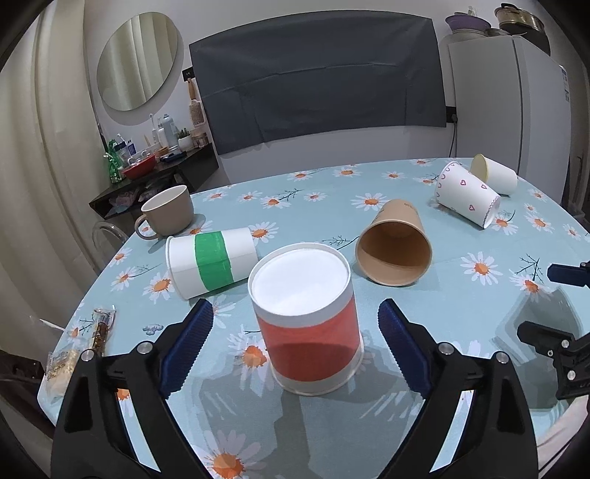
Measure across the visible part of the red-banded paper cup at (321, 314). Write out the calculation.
True span ~ 5.2 cm
Endpoints: (261, 332), (355, 305)
Apparent span = sqrt((355 - 261)**2 + (332 - 305)**2) = 98 px
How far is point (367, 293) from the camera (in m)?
0.21
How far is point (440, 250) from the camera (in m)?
0.23
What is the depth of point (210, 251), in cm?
21.5
